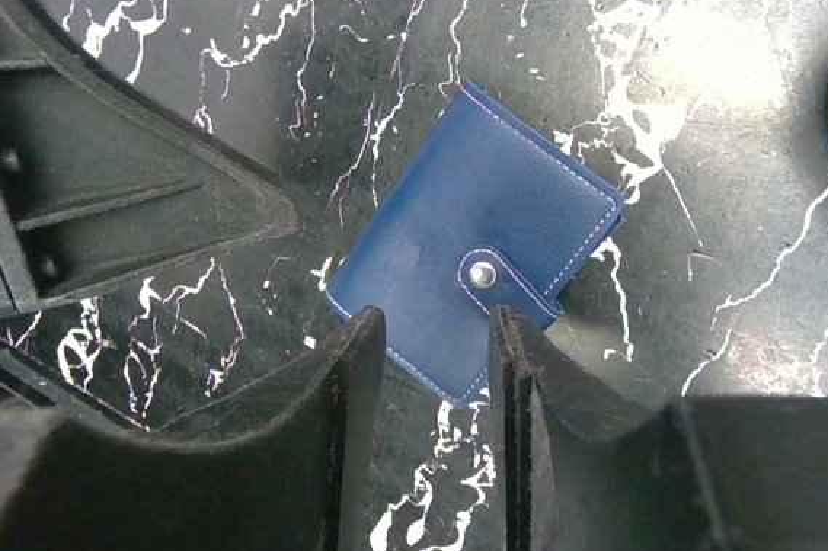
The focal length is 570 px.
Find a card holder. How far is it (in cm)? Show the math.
Location: (492, 217)
Endpoints: (394, 358), (552, 145)
Apparent size = sqrt((552 - 394)^2 + (358 - 145)^2) = 265 px
Actual size ≈ 10.2 cm
Depth = focal length * actual size / apparent size = 570 * 10.2 / 265 = 21.9 cm
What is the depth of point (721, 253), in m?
0.201
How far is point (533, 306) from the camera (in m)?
0.205
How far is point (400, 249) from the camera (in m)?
0.219
